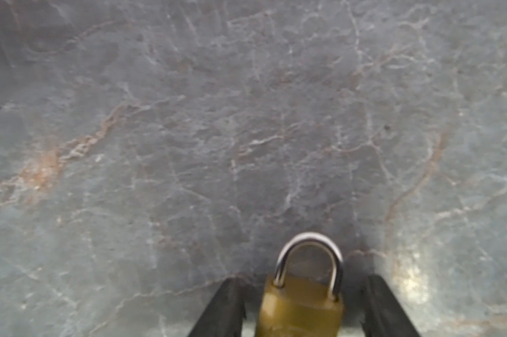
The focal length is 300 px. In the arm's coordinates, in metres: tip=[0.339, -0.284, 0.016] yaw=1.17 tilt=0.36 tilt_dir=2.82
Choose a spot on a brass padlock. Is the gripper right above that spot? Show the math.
Brass padlock: pixel (299, 320)
Spot straight below the gripper: (294, 299)
Gap right in the image ≈ 0.001 m
Gap up in the image ≈ -0.002 m
Image right, in the arm's axes = (cos(yaw), sin(yaw)) = (cos(1.17), sin(1.17)) = (0.390, 0.921)
Image up, in the arm's axes = (-sin(yaw), cos(yaw)) = (-0.921, 0.390)
Move = gap right × image right + gap up × image up = 0.001 × (0.390, 0.921) + (-0.002) × (-0.921, 0.390) = (0.002, 0.000) m
Target = tip + move = (0.339, -0.284) + (0.002, 0.000) = (0.341, -0.284) m
Distance to move = √(0.002² + 0.000²) = 0.002 m
Lined up (within 0.02 m)? 0.002 < 0.02, so yes
